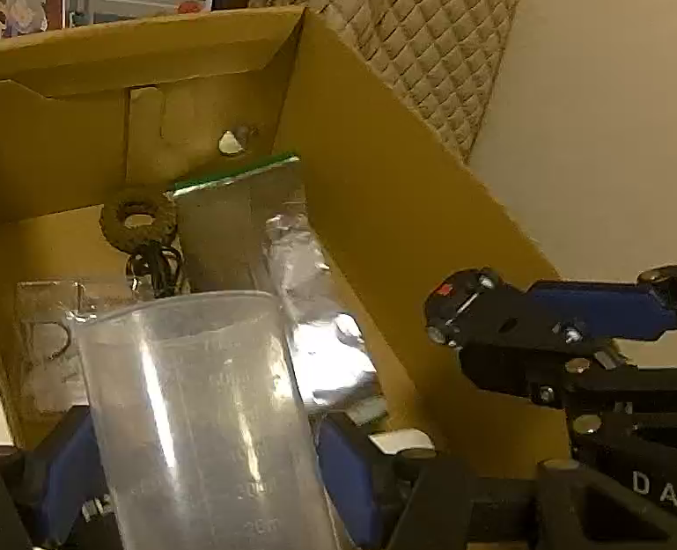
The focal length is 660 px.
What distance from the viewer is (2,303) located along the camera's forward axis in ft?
1.012

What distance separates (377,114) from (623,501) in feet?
0.932

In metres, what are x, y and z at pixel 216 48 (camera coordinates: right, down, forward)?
(-0.066, -0.127, 0.349)

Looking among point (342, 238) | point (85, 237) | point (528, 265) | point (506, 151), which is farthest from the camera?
point (506, 151)

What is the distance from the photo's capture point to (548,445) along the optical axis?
29.2 centimetres

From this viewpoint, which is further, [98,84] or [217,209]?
[217,209]

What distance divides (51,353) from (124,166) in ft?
0.441

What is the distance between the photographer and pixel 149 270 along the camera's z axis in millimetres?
368

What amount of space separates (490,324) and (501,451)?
0.132 m

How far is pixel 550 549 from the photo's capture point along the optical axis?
75 mm

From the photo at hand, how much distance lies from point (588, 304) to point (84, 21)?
1.206 feet

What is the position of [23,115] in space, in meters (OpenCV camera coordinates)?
(-0.165, -0.086, 0.314)

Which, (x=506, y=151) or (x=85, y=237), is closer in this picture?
(x=85, y=237)

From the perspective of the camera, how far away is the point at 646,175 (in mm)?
723

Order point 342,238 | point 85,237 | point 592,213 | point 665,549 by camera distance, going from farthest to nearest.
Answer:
point 592,213 > point 342,238 > point 85,237 > point 665,549

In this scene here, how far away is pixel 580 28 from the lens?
0.724 meters

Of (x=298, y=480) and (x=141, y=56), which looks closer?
(x=298, y=480)

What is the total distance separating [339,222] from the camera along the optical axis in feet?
1.330

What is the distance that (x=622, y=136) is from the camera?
732 mm

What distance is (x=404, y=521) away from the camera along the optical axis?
8.8cm

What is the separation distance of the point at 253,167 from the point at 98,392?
288 mm

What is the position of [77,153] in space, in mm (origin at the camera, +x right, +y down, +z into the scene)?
(-149, -71, 354)

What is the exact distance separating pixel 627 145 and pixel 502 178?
0.210 metres
